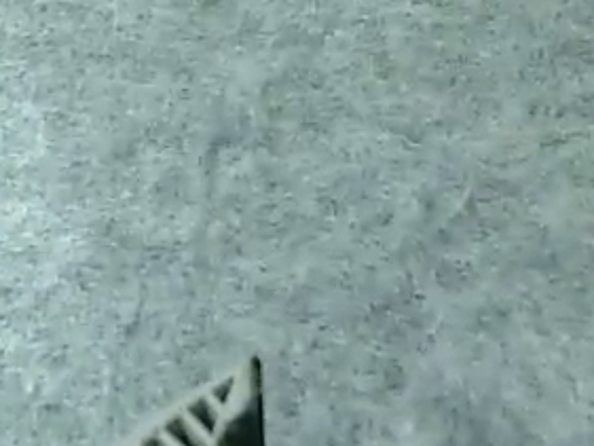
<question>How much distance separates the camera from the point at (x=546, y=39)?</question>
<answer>~8.6 in</answer>
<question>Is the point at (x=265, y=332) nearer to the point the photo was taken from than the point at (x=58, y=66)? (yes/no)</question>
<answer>yes</answer>
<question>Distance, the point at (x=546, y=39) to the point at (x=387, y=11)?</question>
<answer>~1.5 in</answer>
